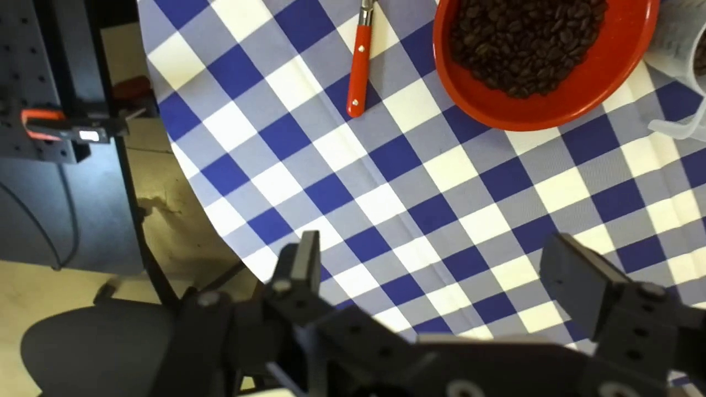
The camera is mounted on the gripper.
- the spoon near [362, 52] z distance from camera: 382 mm
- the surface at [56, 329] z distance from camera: 1138 mm
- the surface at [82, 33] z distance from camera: 371 mm
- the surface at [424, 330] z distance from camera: 562 mm
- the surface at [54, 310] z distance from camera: 1773 mm
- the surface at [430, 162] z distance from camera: 438 mm
